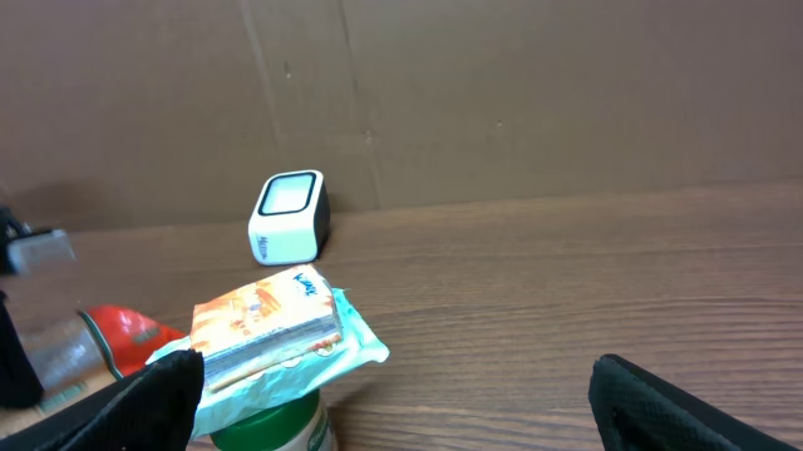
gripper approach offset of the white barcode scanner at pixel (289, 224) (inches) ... 15
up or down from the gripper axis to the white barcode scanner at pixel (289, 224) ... down
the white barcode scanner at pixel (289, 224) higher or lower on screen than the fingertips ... higher
